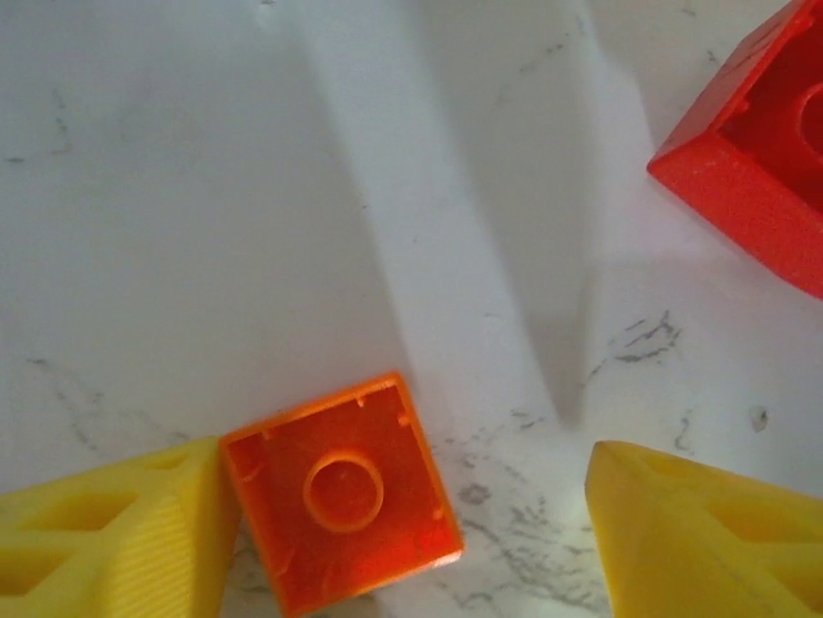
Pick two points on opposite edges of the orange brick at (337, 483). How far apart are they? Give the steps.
Real span ≈ 3.1 cm
Opposite edges: (308, 403), (375, 587)
Apparent span = √((375 - 308)² + (587 - 403)²) = 196 px
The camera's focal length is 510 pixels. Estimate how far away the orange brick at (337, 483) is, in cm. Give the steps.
Depth = focal length · real span / apparent span = 510 · 3.1 / 196 = 8.1 cm
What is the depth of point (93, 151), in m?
0.094
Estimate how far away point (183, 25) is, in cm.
9.5
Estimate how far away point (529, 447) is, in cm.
9.6
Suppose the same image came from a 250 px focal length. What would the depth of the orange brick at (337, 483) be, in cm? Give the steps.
Depth = focal length · real span / apparent span = 250 · 3.1 / 196 = 4.0 cm
